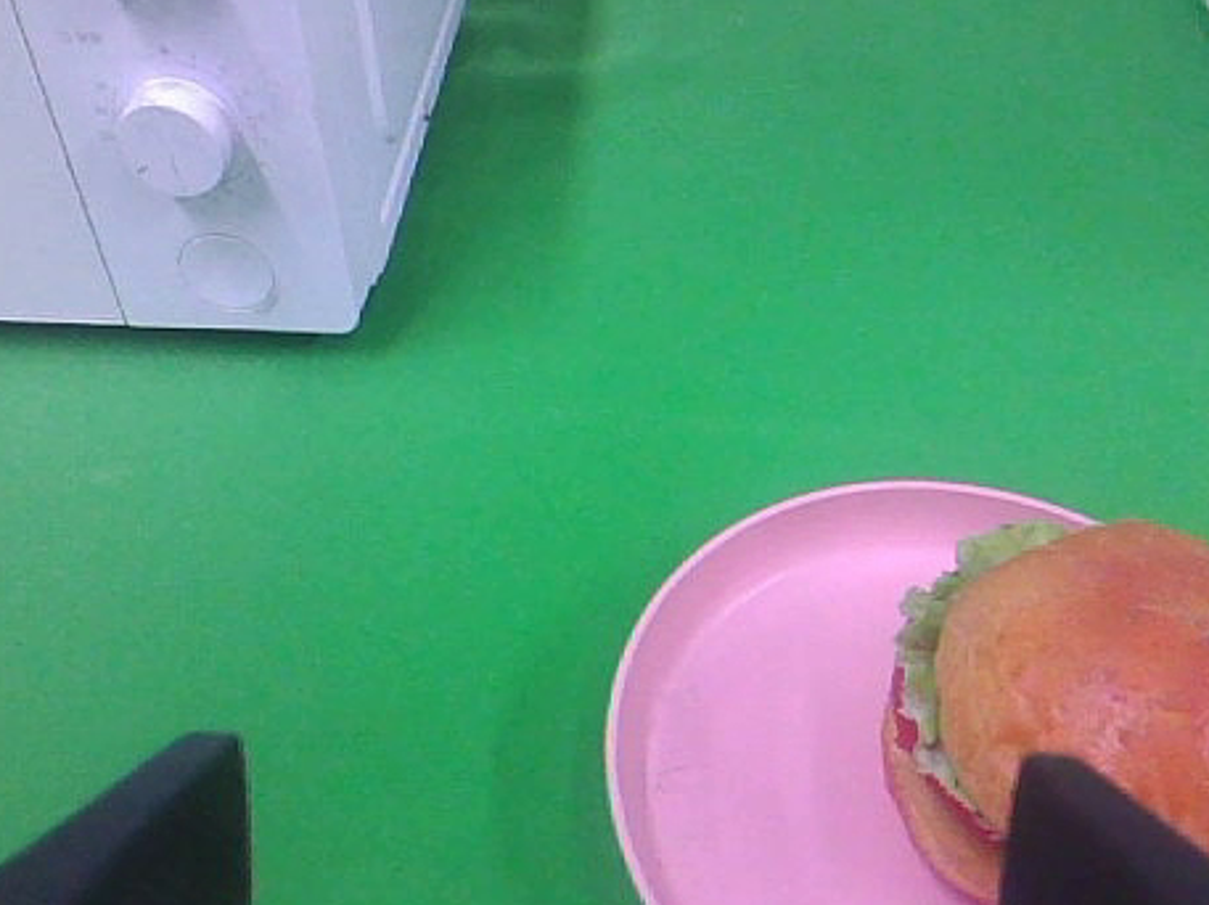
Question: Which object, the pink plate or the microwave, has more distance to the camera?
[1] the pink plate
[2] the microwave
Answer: 2

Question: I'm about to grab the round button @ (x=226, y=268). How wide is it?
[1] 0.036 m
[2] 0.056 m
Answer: 1

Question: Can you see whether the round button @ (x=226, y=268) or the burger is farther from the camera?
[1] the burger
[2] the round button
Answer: 2

